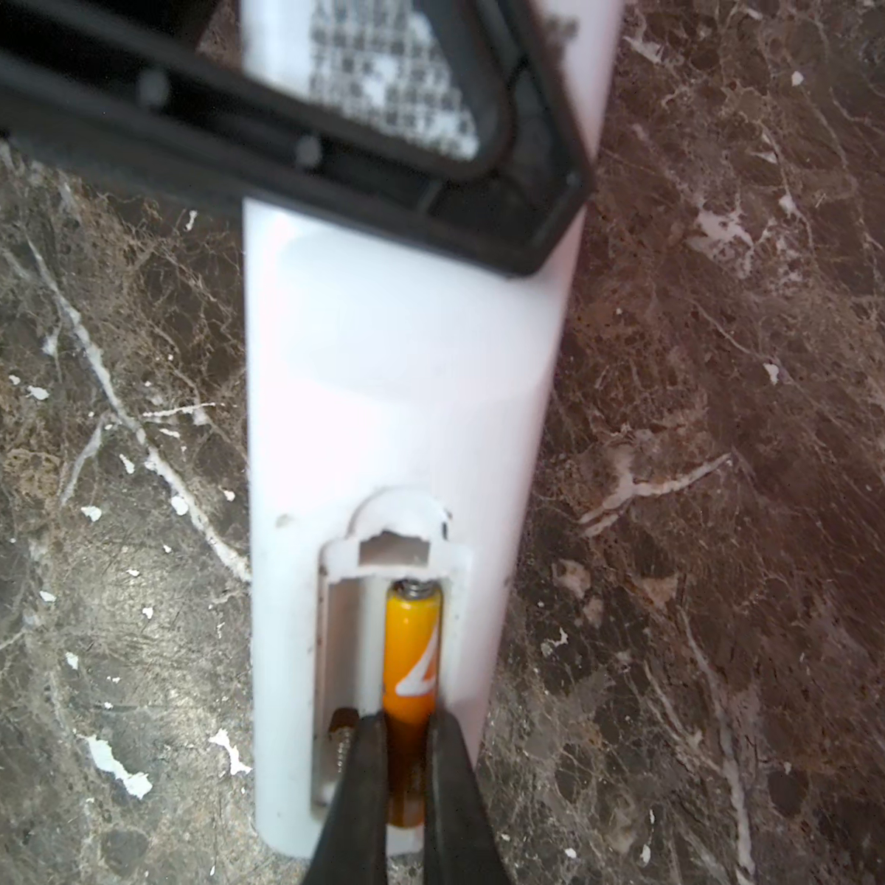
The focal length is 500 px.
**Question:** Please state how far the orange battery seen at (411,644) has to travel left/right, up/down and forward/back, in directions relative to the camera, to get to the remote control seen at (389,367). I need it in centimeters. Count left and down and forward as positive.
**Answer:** [0.3, -4.1, -1.8]

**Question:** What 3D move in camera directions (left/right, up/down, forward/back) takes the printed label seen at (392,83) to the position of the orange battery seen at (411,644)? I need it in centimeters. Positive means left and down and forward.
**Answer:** [-0.3, 6.5, 3.4]

